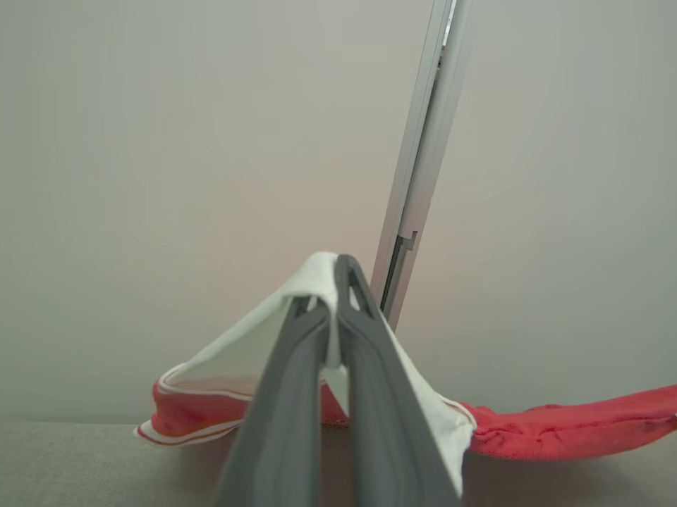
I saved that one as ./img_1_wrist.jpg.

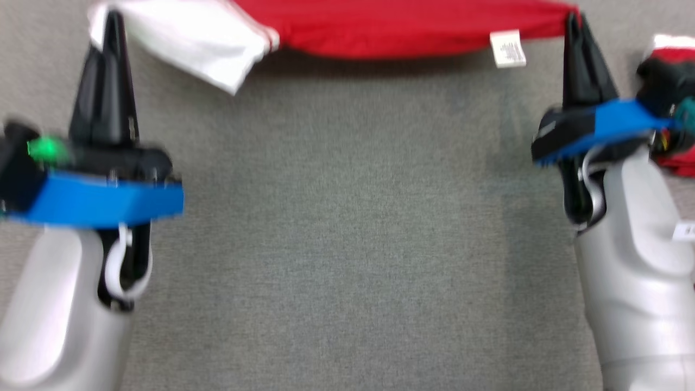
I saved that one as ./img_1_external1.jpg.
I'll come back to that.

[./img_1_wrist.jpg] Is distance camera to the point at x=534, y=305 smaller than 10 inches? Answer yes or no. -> no
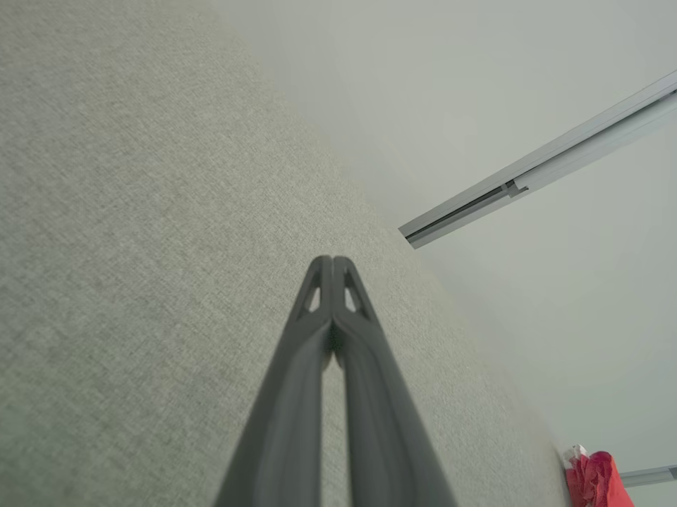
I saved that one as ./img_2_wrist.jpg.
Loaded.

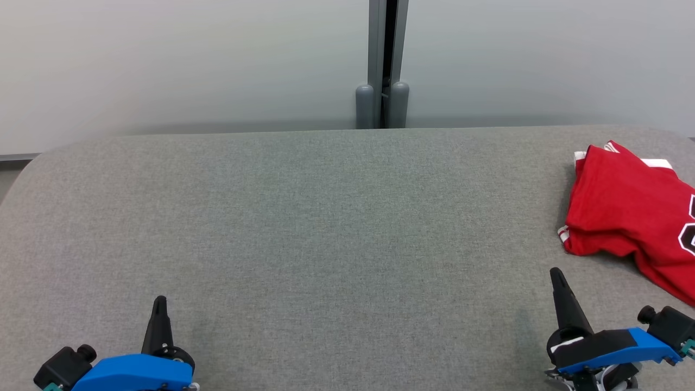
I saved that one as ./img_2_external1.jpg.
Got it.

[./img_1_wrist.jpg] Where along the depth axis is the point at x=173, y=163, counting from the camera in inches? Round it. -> 18 inches
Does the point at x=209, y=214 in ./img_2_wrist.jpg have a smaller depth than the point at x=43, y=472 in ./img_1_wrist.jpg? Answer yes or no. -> yes
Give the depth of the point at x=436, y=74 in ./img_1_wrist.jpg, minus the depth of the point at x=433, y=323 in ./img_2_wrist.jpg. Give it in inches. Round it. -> 6 inches
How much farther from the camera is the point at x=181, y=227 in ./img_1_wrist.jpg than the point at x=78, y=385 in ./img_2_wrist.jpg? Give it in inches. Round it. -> 14 inches
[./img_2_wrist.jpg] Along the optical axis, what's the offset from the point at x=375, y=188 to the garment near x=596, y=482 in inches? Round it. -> -11 inches
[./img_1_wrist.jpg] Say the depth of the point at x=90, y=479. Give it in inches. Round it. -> 9 inches
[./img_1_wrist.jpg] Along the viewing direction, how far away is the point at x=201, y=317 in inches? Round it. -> 21 inches
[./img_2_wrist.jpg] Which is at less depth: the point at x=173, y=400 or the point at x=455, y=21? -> the point at x=173, y=400
